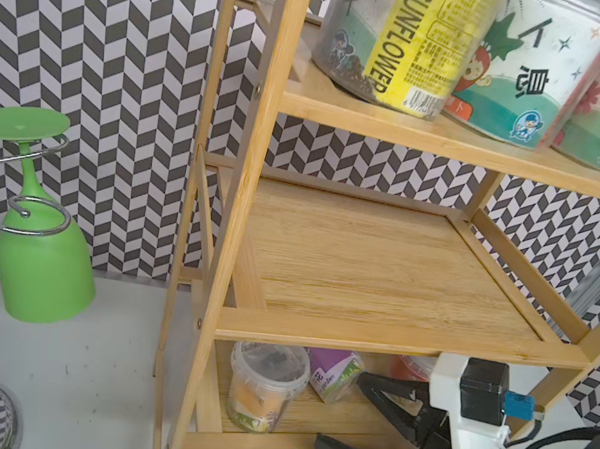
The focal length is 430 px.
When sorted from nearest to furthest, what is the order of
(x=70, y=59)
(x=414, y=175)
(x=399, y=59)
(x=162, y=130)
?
(x=399, y=59), (x=70, y=59), (x=162, y=130), (x=414, y=175)

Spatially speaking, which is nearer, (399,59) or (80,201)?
(399,59)

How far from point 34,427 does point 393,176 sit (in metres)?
0.62

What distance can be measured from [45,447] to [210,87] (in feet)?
1.38

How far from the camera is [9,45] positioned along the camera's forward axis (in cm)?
51.8

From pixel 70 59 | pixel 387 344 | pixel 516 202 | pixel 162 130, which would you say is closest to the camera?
pixel 387 344

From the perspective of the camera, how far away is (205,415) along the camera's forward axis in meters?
0.37

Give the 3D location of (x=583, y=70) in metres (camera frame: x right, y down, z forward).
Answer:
(0.148, -0.075, 0.251)

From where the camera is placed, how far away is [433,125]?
24.2cm

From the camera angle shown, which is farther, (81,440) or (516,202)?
(516,202)

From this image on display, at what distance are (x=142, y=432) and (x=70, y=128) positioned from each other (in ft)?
1.31

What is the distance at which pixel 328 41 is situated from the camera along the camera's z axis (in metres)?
0.24

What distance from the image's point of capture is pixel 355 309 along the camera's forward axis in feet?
1.06

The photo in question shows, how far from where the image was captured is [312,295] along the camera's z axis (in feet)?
1.04

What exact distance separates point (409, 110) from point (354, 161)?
0.48 meters

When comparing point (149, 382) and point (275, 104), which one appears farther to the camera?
point (149, 382)

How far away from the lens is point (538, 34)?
0.25 m

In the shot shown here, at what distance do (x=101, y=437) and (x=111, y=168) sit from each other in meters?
0.35

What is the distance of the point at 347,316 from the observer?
0.31m

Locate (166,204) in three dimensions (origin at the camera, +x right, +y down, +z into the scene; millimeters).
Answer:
(-215, -27, 675)

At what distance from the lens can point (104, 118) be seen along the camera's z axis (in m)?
0.59

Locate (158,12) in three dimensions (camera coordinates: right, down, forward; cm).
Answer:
(-17.6, -24.3, 53.6)
